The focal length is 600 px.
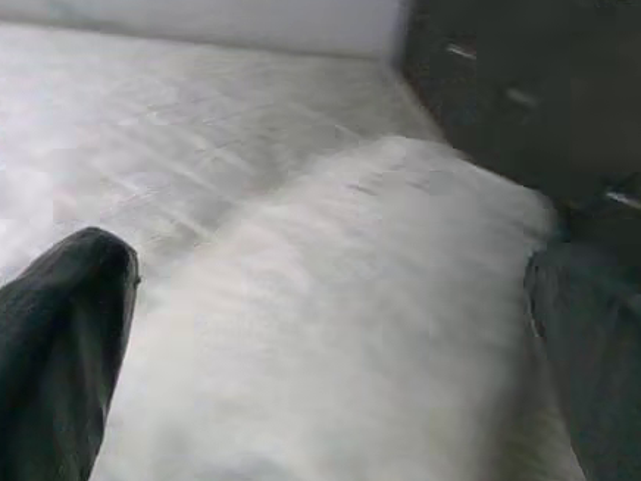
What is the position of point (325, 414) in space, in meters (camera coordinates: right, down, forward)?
(0.003, 0.116, 0.401)

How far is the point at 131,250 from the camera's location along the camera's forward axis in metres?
0.101

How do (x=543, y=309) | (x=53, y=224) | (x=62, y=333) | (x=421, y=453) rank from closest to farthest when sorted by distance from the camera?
1. (x=62, y=333)
2. (x=543, y=309)
3. (x=421, y=453)
4. (x=53, y=224)

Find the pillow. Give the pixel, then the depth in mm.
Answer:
(319, 331), 450 mm

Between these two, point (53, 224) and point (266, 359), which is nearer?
point (266, 359)

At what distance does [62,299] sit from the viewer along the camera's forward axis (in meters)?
0.072

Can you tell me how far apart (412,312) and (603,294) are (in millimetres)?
407

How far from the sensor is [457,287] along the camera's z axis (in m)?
0.535

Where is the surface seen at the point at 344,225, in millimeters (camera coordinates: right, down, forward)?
(22, -13, 562)

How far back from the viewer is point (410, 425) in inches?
16.04

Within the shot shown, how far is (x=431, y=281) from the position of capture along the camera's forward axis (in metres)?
0.522

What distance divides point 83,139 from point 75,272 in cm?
98.9

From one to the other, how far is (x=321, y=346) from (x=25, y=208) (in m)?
0.555

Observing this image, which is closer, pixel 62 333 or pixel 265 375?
pixel 62 333

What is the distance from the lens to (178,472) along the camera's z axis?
15.85 inches

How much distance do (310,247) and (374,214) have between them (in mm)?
89

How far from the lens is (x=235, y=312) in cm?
46.9

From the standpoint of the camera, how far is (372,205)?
23.63 inches
